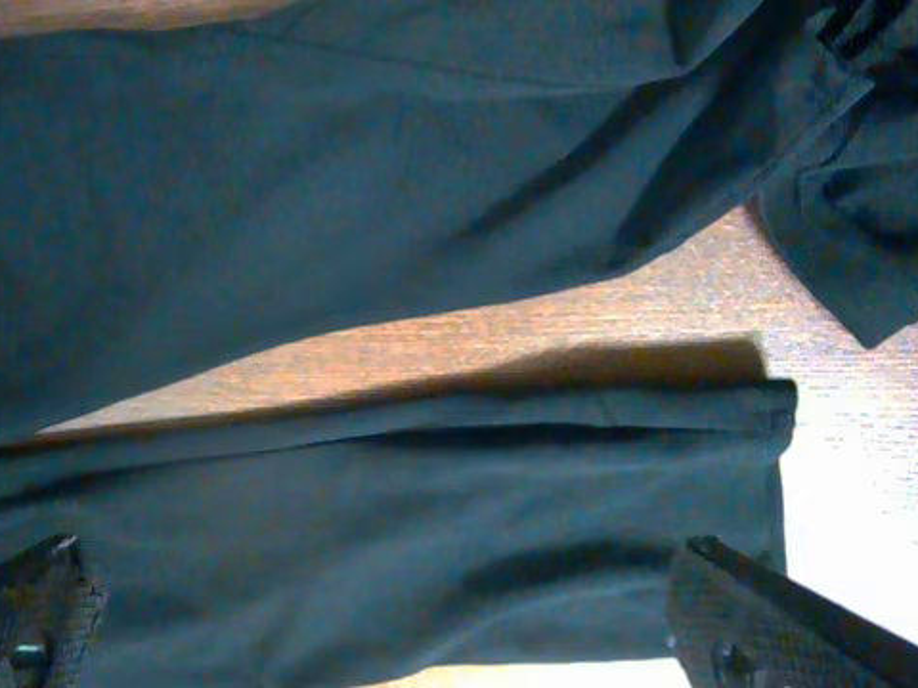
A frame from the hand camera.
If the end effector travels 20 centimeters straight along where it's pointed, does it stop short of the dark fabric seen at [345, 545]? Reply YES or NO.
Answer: NO
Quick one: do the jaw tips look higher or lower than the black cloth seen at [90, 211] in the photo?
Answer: lower
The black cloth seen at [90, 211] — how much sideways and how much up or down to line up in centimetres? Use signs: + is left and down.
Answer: [12.3, -1.3]
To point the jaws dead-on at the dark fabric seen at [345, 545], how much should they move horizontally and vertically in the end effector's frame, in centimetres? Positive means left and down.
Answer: [1.7, 12.3]
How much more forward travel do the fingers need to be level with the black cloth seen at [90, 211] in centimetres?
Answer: 18.7
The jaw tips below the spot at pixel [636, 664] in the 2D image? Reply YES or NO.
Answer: NO
